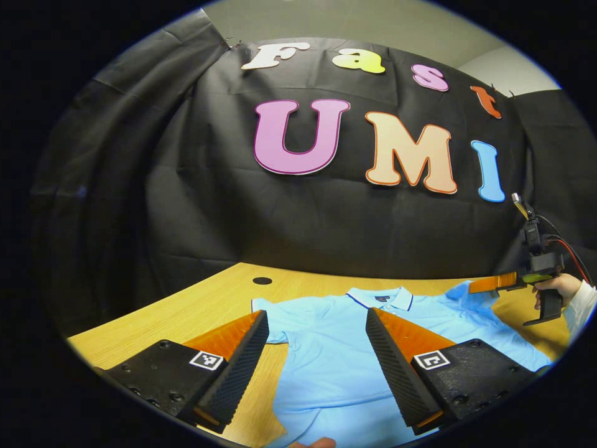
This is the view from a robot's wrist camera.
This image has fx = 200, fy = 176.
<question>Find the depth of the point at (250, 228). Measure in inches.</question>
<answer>24.2 inches</answer>
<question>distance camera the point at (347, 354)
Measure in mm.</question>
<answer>205 millimetres</answer>
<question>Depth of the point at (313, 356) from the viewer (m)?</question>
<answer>0.207 metres</answer>
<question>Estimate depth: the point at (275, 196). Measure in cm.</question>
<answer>59.2 centimetres</answer>
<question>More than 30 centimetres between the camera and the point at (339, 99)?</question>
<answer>yes</answer>
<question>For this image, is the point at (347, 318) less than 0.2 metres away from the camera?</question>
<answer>no</answer>
